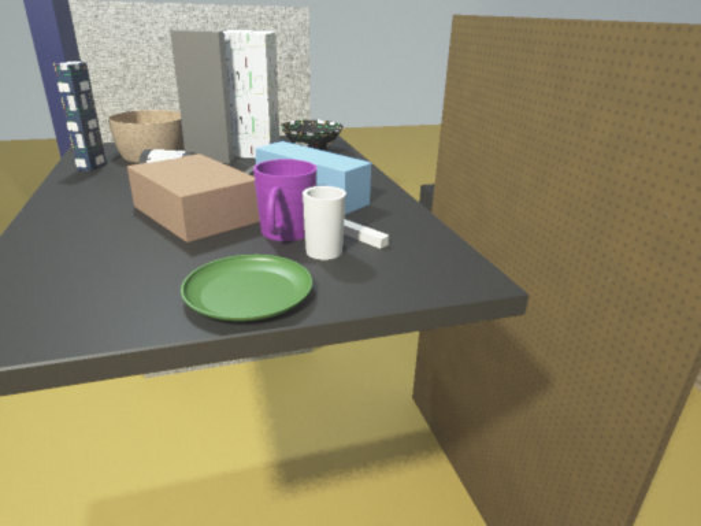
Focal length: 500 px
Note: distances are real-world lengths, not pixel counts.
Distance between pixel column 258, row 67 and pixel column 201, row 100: 4.8 inches
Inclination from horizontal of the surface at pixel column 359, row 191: 90°
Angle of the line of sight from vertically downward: 63°
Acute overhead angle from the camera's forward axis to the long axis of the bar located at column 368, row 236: 49°
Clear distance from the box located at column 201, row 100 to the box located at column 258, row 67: 0.8 inches
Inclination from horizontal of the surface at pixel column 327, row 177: 90°
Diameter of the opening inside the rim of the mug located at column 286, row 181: 3.0 inches
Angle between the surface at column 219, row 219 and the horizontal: 90°
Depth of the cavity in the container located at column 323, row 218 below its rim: 3.0 inches
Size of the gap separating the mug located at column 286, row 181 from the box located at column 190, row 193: 0.4 inches
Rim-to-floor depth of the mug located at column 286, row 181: 3.3 inches
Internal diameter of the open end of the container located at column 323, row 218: 1.7 inches
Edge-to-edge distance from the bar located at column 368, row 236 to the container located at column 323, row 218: 1.4 inches
